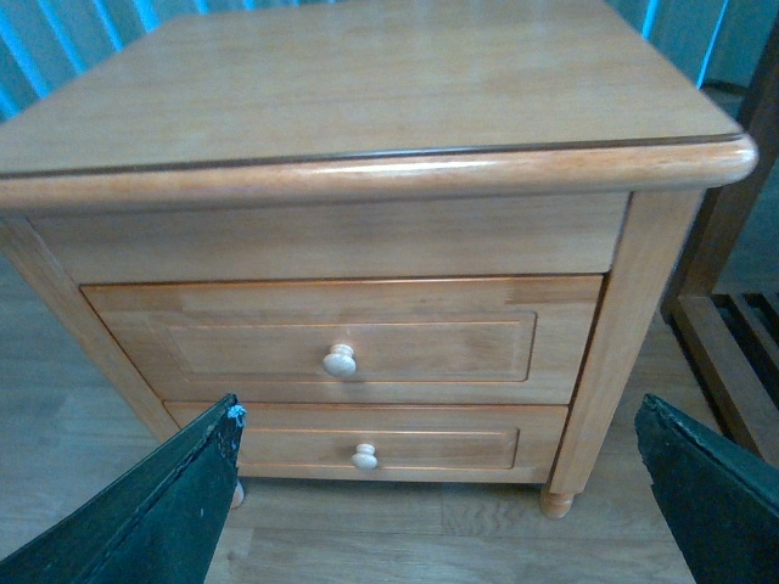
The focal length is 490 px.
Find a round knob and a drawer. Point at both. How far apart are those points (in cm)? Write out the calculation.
Round knob: at (338, 364), depth: about 36.0 cm
Drawer: at (488, 340), depth: about 35.6 cm
Difference in the image plane: about 11.2 cm
Depth difference = 36.0 - 35.6 = 0.4 cm
Distance = sqrt(difference in the image plane^2 + depth difference^2) = sqrt(11.2^2 + 0.4^2) = 11.2 cm
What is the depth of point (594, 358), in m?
0.36
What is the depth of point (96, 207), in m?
0.28
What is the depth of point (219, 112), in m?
0.32
